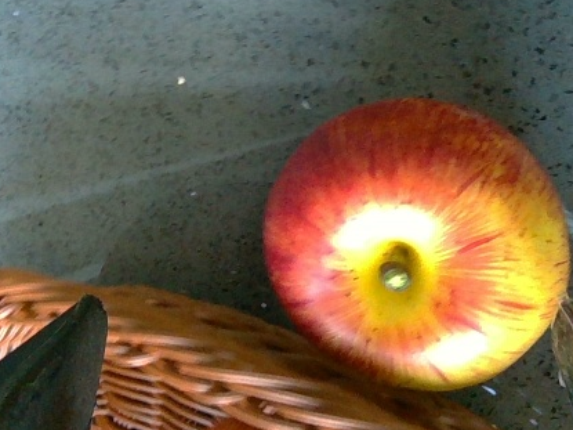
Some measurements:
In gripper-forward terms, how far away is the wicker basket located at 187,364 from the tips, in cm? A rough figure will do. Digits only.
2
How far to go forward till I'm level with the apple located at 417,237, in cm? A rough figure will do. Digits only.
2
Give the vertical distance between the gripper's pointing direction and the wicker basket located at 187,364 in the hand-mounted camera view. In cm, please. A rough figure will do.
3 down
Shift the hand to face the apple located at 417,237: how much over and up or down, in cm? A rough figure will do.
2 right, then 0 up
